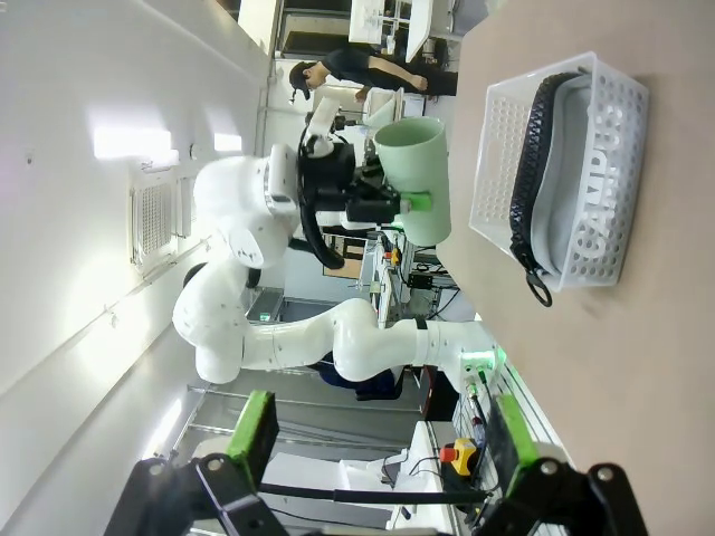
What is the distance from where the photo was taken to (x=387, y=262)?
2.305 m

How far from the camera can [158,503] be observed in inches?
3.44

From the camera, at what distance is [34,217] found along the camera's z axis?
7.500 ft

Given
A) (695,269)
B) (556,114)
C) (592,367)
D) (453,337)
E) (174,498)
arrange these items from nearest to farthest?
(174,498) → (695,269) → (556,114) → (592,367) → (453,337)

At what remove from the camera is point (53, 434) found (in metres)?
2.464

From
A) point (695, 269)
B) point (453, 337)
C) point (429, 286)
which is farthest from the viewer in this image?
point (429, 286)

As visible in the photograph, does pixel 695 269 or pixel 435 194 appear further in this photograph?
pixel 435 194

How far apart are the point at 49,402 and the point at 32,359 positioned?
40.3cm

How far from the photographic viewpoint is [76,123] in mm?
2551

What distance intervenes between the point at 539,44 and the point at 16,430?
3426 mm

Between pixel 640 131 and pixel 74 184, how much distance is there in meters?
3.488

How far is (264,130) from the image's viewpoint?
18.941ft

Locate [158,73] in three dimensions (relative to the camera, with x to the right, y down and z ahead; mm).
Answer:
(-1955, -2125, 3475)

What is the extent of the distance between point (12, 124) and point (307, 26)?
14.092 feet

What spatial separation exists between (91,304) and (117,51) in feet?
7.424

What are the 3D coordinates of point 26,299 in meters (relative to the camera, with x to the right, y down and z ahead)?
(-2.326, 0.135, 2.278)

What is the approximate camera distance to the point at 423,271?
225.8 centimetres

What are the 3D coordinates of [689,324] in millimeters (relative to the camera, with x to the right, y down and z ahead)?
(277, 35, 247)

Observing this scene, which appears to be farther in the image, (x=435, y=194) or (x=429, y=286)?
(x=429, y=286)

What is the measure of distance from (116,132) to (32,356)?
2047mm

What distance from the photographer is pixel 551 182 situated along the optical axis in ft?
1.098

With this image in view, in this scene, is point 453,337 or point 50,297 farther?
point 50,297

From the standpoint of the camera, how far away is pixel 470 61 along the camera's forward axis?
3.207 ft
